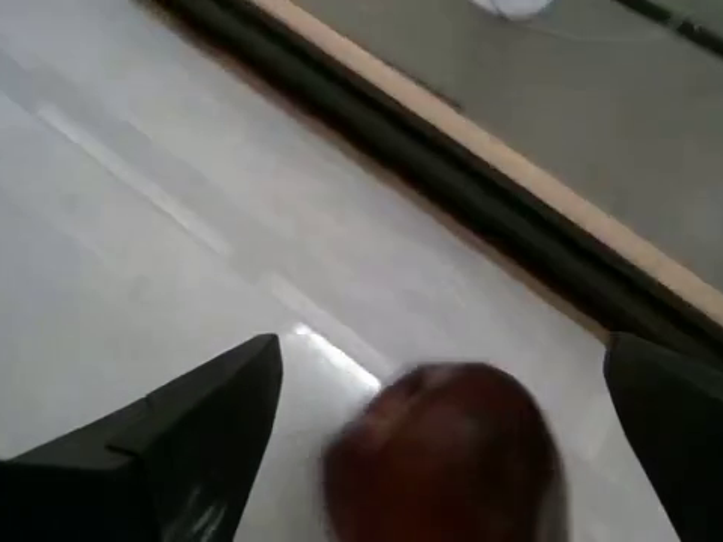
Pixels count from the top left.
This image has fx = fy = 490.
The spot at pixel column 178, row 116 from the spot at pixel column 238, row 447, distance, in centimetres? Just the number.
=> 20.0
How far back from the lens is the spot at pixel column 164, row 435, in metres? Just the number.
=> 0.066
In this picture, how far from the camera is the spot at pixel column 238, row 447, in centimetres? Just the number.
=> 8.7
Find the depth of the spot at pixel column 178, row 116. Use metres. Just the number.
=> 0.243
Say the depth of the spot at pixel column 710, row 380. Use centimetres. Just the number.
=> 7.6
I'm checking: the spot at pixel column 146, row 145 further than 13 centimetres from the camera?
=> yep
